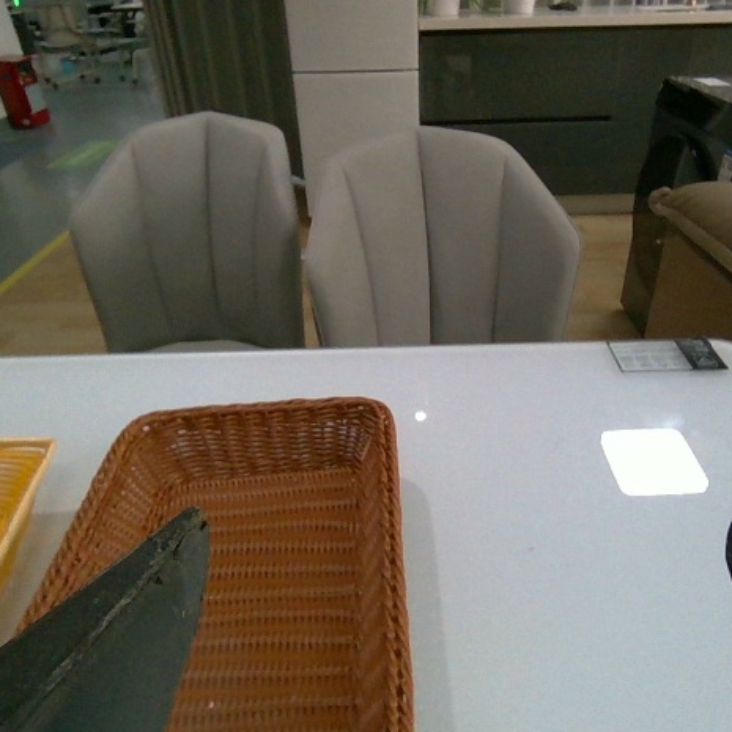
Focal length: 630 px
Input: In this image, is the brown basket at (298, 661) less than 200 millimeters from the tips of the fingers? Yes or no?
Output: No
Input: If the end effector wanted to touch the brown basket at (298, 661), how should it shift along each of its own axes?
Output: Left: 89 millimeters, then down: 306 millimeters, then forward: 197 millimeters
